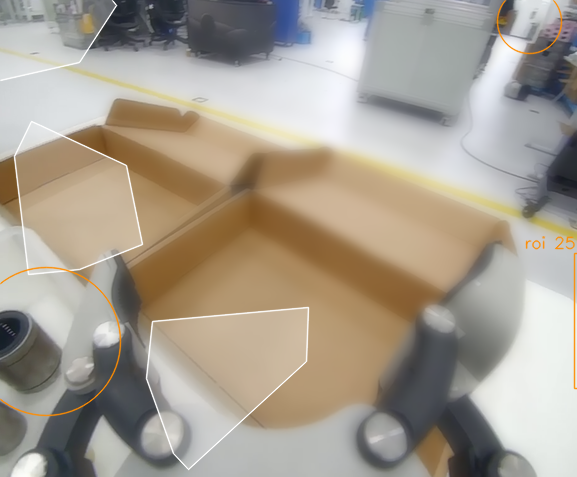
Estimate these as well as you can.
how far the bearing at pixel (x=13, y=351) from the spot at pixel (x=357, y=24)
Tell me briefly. 5.98 meters
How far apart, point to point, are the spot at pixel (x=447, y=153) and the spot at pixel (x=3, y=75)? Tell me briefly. Best guess: 3.90 meters.
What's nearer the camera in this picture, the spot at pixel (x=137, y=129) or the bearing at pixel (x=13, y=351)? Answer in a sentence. Pretty sure it's the bearing at pixel (x=13, y=351).
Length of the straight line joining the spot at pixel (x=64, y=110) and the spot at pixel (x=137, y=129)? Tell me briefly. Approximately 2.14 meters.
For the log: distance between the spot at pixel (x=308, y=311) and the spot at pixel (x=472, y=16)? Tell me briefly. 2.44 meters or so.
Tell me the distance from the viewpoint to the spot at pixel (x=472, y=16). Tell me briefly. Roughly 1.83 meters from the viewpoint.
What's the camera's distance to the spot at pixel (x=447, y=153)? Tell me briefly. 2.06 meters from the camera.
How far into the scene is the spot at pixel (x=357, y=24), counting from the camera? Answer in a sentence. The spot at pixel (x=357, y=24) sits about 4.77 meters away.
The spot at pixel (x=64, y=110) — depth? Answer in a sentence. It's 2.07 meters away.
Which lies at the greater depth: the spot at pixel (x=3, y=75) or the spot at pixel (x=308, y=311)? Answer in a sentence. The spot at pixel (x=3, y=75) is further away.
